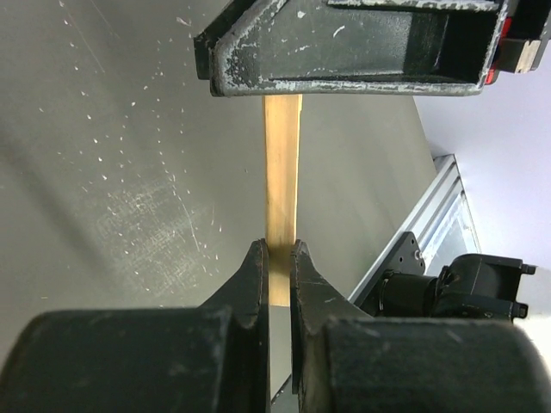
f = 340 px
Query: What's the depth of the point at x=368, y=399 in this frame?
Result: 2.9 cm
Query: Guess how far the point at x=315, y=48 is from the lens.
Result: 9.5 cm
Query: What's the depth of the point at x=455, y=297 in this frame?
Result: 31.4 cm
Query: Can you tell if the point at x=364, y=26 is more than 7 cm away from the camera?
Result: yes
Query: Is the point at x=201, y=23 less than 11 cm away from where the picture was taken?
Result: no
